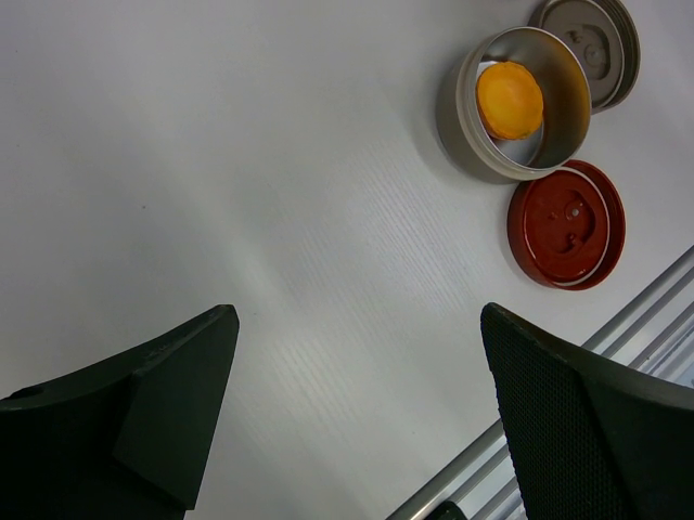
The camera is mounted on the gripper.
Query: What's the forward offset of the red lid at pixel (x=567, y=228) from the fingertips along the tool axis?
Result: 191 mm
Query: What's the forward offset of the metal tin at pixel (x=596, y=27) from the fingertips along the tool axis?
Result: 343 mm
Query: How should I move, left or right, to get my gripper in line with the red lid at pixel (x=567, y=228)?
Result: Right
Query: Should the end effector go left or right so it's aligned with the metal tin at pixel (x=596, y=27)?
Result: Right
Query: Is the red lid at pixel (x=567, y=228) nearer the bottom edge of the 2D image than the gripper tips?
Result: No
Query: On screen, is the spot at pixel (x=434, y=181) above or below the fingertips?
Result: Above
